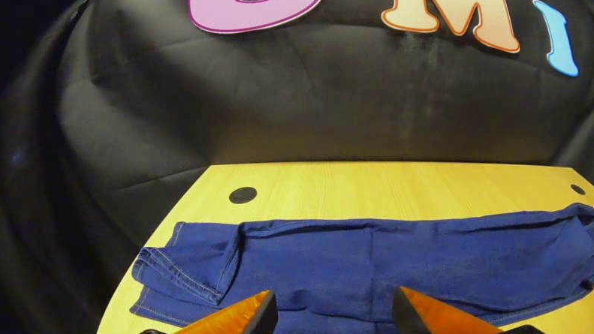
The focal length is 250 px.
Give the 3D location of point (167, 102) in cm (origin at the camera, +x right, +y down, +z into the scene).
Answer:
(-28.7, -16.7, 45.8)

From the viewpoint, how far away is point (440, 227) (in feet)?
0.938

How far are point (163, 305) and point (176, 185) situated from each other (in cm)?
38.7

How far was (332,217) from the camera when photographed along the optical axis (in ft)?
1.169

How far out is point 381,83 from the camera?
405 mm

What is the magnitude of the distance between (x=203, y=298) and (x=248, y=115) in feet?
1.249

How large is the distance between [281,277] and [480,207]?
35.2 cm

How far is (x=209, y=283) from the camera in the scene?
0.236 meters

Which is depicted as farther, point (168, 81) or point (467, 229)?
point (168, 81)

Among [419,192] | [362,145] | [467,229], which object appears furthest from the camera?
[362,145]

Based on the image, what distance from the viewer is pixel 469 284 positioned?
0.599 feet

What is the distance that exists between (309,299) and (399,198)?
10.17 inches

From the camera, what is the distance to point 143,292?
0.226 metres

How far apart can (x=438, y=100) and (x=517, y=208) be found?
28.5cm

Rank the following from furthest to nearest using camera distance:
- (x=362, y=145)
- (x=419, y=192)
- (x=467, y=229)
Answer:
1. (x=362, y=145)
2. (x=419, y=192)
3. (x=467, y=229)

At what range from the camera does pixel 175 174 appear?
540mm

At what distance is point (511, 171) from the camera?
0.413 metres

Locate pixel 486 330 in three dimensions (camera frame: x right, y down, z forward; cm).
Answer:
(8.0, 7.9, 5.5)

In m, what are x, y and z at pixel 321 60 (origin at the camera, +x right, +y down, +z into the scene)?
(0.037, -0.221, 0.397)

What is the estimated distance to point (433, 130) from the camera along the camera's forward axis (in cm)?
44.0

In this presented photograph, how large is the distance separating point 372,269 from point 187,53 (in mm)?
533

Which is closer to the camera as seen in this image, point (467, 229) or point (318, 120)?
point (467, 229)

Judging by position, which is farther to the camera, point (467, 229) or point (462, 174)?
point (462, 174)
